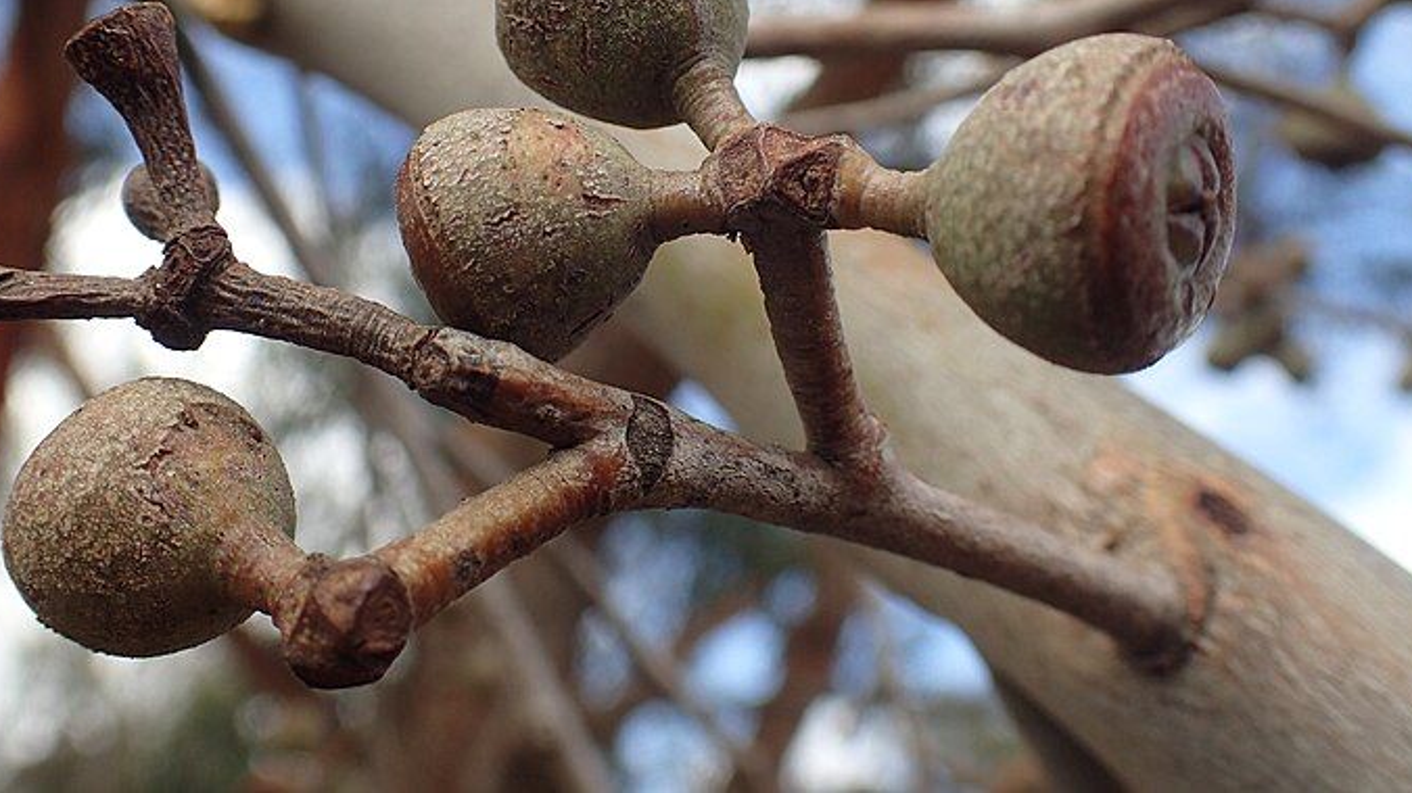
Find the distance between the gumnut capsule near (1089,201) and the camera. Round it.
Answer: Depth: 9 cm.
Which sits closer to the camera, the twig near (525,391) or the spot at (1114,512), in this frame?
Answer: The twig near (525,391) is the nearer one.
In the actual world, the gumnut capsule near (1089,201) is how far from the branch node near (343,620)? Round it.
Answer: Approximately 3 cm.
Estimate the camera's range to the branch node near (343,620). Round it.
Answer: Roughly 8 cm.
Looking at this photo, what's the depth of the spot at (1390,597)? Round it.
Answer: About 12 cm.
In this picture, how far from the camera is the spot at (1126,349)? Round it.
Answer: Estimated at 9 cm.
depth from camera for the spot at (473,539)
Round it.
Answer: Around 9 cm.
